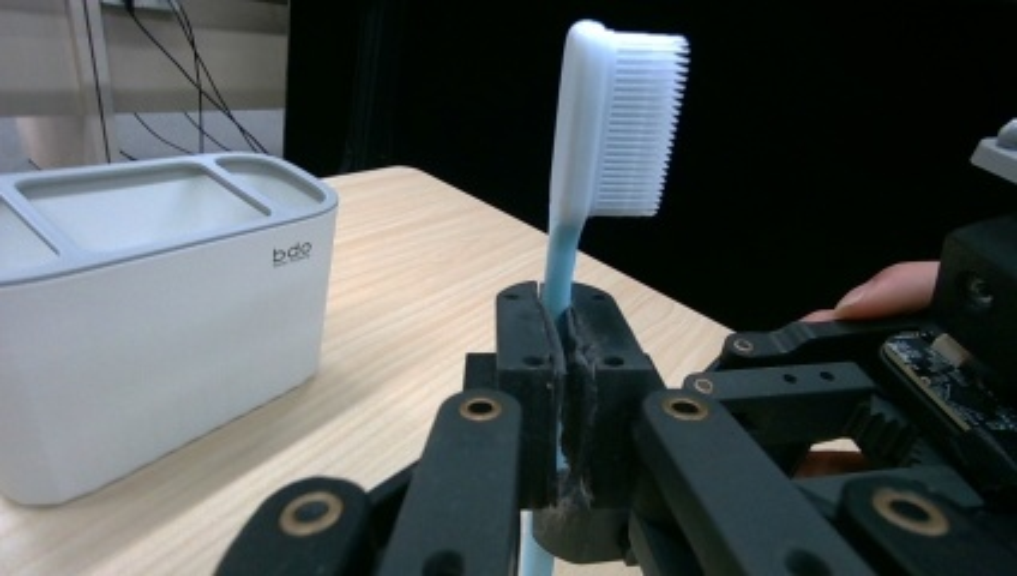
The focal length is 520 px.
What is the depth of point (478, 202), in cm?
58.4
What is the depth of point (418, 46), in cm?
128.6
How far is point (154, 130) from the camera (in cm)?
171.0
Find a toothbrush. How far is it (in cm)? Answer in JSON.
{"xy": [622, 66], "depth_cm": 7.8}
